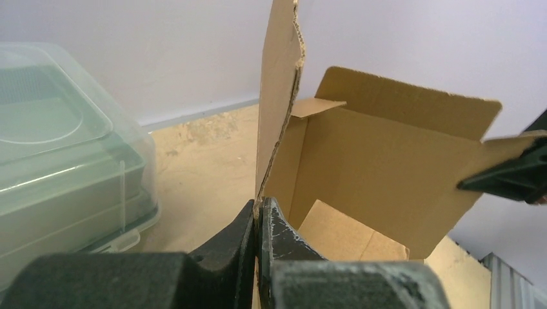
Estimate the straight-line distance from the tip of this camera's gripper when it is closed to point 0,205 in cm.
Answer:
16.7

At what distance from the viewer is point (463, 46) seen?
0.58m

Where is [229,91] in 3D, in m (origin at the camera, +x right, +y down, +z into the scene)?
(-0.126, -0.171, 0.735)

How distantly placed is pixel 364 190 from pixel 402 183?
46 mm

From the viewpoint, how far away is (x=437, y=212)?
35.4 cm

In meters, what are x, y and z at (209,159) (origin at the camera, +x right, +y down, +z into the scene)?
(-0.135, 0.007, 0.562)

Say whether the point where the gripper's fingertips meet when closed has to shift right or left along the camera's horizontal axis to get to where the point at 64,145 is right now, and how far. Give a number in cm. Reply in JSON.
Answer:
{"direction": "left", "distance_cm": 15.0}

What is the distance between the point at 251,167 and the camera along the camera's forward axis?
58.8 centimetres

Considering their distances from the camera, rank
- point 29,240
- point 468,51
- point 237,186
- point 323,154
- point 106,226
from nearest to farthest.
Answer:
point 29,240 → point 106,226 → point 323,154 → point 237,186 → point 468,51

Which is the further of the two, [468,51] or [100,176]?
[468,51]

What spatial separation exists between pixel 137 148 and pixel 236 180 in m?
0.31

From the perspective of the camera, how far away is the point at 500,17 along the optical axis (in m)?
0.54

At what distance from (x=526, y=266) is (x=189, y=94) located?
0.87m

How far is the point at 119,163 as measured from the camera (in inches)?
8.95

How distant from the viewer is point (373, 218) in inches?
14.62

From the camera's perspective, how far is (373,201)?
0.36 metres

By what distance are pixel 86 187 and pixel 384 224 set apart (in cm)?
34.1

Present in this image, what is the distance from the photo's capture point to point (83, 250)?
249 millimetres

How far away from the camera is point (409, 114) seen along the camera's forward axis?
0.934 ft

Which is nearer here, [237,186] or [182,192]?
[182,192]

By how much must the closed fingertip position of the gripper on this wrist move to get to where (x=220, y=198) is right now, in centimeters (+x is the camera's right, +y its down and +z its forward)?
(-9.3, 5.2, 34.9)

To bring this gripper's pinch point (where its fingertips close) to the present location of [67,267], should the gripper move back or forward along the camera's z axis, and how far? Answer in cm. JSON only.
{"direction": "back", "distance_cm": 11.4}

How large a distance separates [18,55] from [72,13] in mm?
154

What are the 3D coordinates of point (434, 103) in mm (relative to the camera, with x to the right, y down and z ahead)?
(153, -51, 269)

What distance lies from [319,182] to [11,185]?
0.29 m

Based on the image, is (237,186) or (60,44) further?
(237,186)

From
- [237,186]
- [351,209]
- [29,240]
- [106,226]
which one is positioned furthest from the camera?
[237,186]
